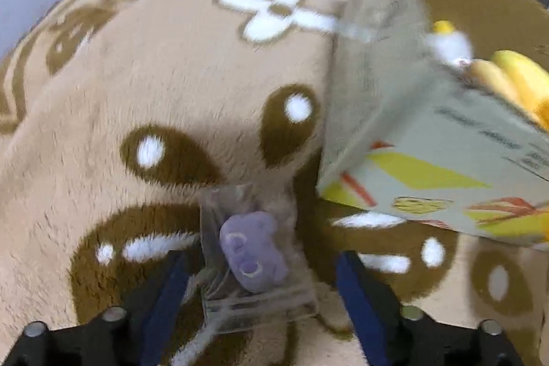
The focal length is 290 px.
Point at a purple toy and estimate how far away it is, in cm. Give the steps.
Position in the image: (257, 263)
Opposite edges: (244, 214), (262, 292)
Size in pixels = √((262 − 244)² + (292 − 214)²) = 80 px
Actual size ≈ 4.2 cm
Distance = focal length × actual size / size in pixels = 290 × 4.2 / 80 = 15.2 cm
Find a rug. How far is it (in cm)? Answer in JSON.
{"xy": [178, 73], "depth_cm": 18.1}
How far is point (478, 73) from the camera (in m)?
0.099
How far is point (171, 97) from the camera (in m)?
0.174
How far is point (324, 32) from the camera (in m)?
0.206
